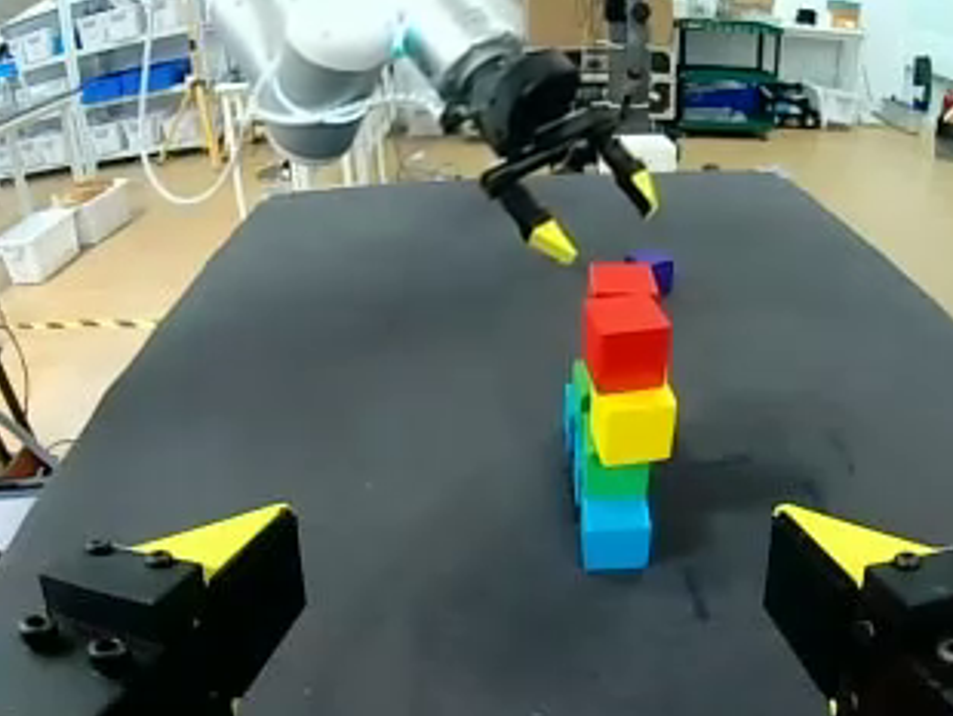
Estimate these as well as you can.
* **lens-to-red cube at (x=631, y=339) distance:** 25.6 centimeters
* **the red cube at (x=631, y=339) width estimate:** 3.5 centimeters
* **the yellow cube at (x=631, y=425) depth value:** 26.2 centimeters
